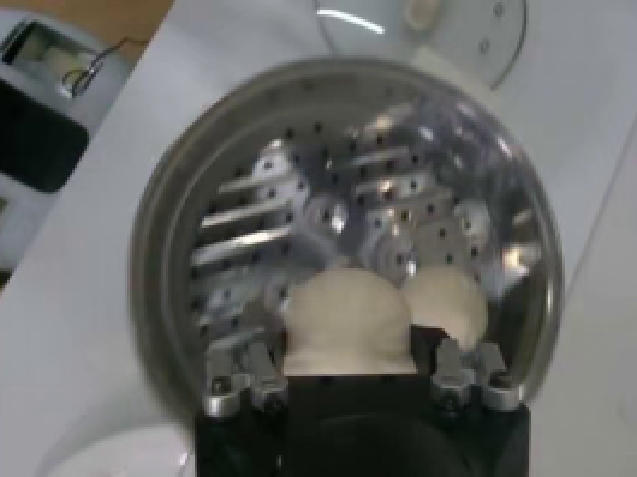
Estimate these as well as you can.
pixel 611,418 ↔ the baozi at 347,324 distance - 510 mm
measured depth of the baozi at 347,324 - 224 mm
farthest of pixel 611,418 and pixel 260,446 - Pixel 611,418
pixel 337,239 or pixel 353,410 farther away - Pixel 337,239
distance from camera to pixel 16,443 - 450 mm
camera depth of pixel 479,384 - 160 mm
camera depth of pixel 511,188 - 308 mm
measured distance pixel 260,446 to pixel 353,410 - 35 mm
